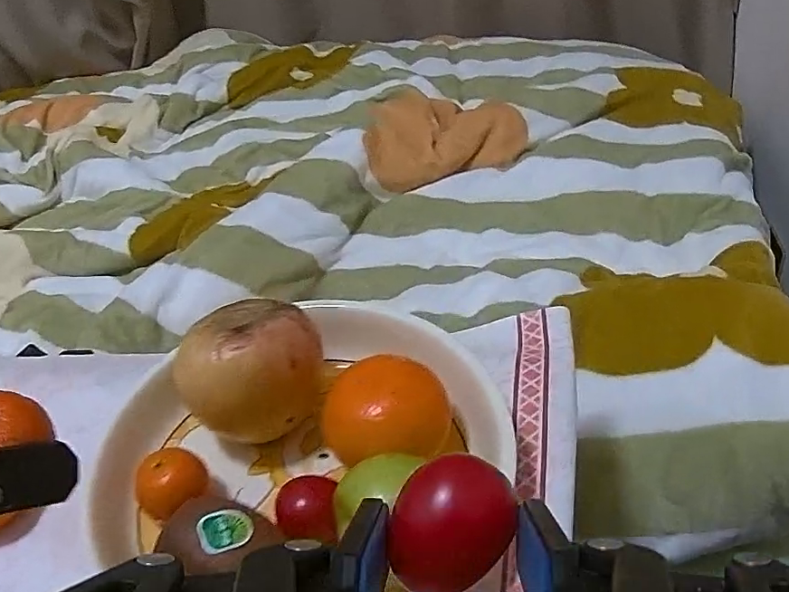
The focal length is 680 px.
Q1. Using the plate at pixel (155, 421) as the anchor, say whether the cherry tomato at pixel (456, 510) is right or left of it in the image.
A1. Right.

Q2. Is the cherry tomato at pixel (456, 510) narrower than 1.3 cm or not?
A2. No.

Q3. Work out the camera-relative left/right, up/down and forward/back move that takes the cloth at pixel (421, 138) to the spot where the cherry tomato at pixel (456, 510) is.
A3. Right 3.6 cm, then down 31.1 cm, then back 71.6 cm.

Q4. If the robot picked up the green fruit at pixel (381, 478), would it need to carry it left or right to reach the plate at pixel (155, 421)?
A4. Left.

